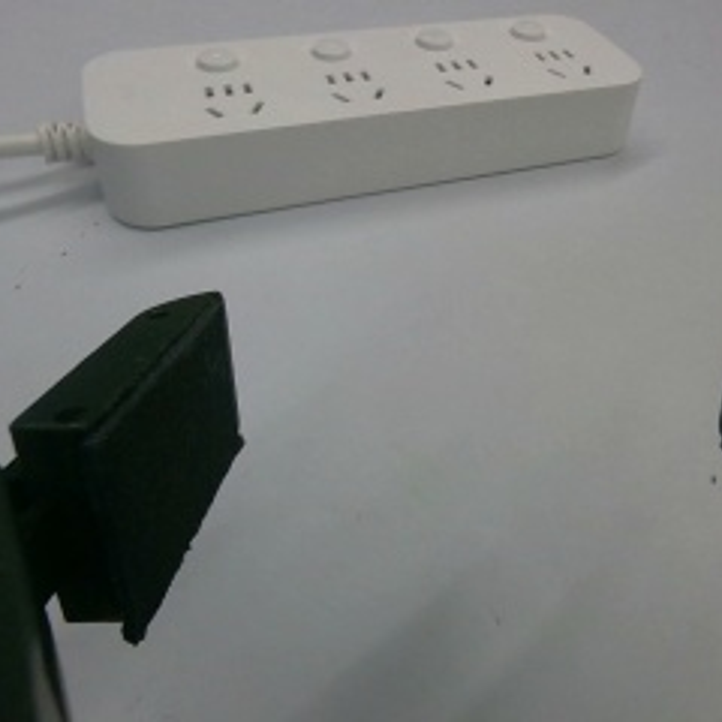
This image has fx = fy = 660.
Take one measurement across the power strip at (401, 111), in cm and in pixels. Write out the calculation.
Physical size ~ 19.3 cm
Edge pixels: (91, 144), (635, 87)
Size in pixels = sqrt((635 - 91)**2 + (144 - 87)**2) = 547 px
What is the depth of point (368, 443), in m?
0.17
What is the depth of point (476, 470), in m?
0.17
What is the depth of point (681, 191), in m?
0.26
